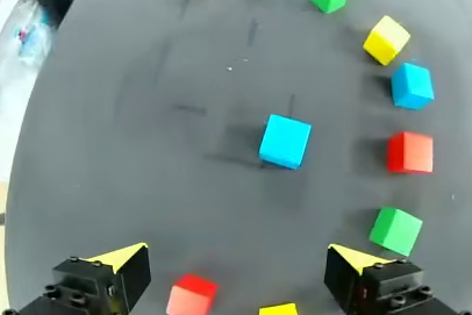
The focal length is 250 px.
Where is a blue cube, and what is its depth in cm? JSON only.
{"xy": [286, 135], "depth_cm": 16.9}
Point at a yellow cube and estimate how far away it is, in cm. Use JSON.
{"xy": [386, 40], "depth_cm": 16.7}
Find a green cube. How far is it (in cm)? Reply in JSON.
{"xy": [397, 228], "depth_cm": 14.8}
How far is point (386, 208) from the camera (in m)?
0.17
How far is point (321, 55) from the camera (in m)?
0.20
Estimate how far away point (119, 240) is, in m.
0.20
